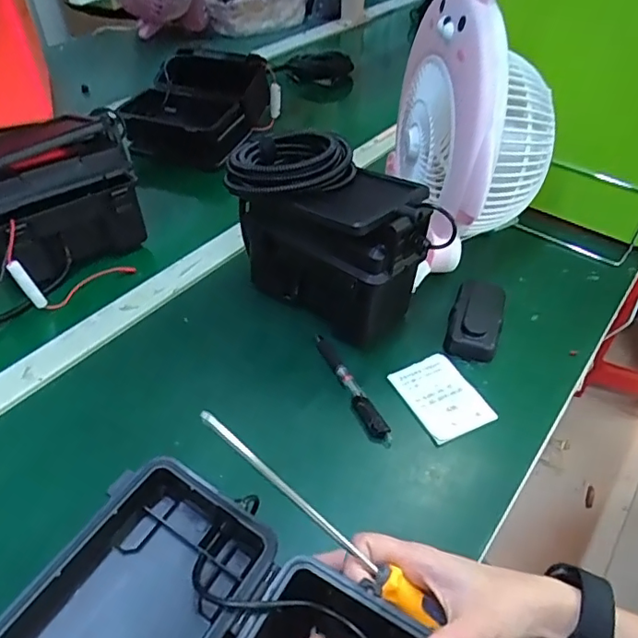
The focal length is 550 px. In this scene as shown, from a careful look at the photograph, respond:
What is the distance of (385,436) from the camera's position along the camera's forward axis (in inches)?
19.11

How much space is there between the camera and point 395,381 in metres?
0.532

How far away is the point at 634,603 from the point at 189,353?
1.278m

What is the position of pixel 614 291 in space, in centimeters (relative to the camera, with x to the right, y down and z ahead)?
(34.4, -3.2, 64.4)

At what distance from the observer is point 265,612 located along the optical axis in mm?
310

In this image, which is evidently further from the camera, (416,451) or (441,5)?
(441,5)

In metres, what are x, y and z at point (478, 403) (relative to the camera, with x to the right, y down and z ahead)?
(0.148, 0.078, 0.511)

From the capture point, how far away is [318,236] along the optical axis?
501mm

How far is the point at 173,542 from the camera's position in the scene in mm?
353

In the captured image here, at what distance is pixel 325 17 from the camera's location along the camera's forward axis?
1420 millimetres

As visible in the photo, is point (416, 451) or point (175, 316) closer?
point (416, 451)

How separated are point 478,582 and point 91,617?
228mm

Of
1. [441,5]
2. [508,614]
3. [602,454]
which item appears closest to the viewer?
[508,614]

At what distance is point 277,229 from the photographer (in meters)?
0.529

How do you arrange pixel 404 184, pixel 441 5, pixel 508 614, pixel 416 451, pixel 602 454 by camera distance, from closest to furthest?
pixel 508 614 → pixel 416 451 → pixel 404 184 → pixel 441 5 → pixel 602 454

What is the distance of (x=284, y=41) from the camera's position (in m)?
1.342

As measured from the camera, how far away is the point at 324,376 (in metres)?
0.534

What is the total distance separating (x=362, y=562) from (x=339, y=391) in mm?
202

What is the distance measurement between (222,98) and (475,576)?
0.759 meters

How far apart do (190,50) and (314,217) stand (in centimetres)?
61.6

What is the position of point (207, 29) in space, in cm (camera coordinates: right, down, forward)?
(-25.9, -67.4, 129.0)

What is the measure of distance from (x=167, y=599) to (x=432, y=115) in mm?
508

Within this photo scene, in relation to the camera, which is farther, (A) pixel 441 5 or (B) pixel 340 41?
(B) pixel 340 41
